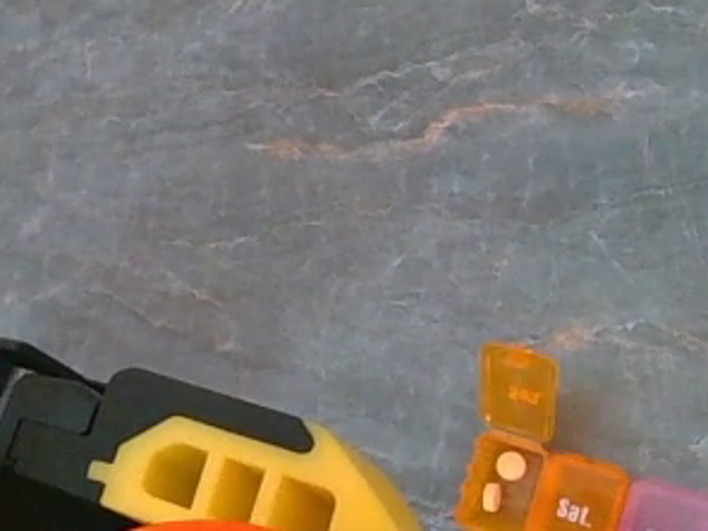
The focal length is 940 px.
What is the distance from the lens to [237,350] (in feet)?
1.47

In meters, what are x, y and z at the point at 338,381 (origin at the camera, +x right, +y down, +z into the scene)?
(-0.008, 0.052, 0.423)

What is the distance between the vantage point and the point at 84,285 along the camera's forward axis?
1.629 feet

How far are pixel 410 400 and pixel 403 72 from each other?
0.507 feet

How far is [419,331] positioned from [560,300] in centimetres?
6.0

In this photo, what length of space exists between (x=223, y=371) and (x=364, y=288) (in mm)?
81

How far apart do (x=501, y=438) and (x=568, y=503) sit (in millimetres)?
35

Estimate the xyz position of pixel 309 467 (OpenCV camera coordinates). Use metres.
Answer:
(-0.008, 0.035, 0.160)

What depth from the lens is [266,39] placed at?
1.605 feet

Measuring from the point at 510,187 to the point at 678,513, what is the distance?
5.88 inches

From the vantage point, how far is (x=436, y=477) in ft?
1.29

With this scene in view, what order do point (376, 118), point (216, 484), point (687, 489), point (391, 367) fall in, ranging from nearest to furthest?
point (216, 484) < point (687, 489) < point (391, 367) < point (376, 118)

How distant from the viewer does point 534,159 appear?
1.360ft

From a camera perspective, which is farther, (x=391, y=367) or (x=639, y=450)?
(x=391, y=367)

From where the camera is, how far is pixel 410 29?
45.6 cm

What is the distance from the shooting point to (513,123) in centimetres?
42.3

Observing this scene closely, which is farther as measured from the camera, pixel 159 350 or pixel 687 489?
pixel 159 350

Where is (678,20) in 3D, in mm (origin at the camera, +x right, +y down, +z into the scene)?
(130, -99, 407)

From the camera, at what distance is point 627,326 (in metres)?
0.38

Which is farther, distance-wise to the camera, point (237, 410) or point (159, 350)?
point (159, 350)

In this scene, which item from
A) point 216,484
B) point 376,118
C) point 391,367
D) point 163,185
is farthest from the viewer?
point 163,185

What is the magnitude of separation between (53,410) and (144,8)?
1.341ft

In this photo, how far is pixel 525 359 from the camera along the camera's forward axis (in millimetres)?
342
